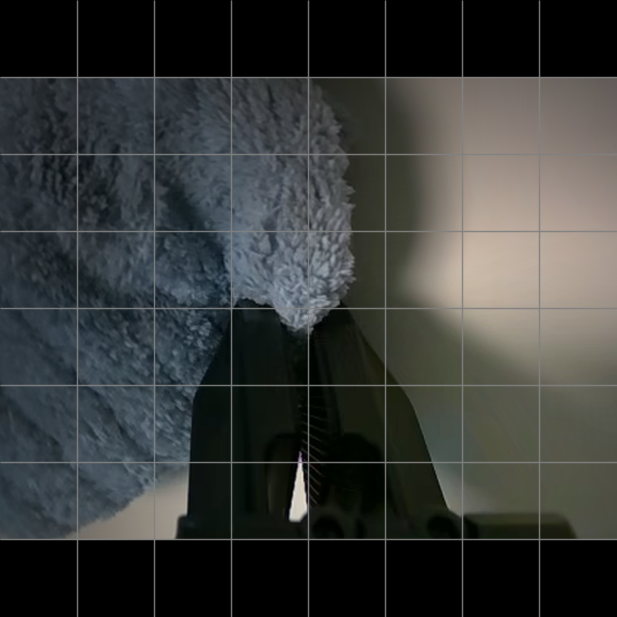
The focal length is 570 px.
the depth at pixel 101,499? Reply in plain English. Looks like 0.144 m.
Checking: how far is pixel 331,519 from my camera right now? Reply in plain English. Approximately 0.070 m.
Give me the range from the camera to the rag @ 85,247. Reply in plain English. Around 0.129 m.
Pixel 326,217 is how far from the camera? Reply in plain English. Pixel 326,217 sits about 0.112 m away.
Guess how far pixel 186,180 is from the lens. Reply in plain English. Roughly 0.123 m.
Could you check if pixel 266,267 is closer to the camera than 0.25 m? Yes.
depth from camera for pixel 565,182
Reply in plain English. The camera is 0.132 m from pixel 565,182.
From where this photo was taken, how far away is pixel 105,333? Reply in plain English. Its depth is about 0.130 m.
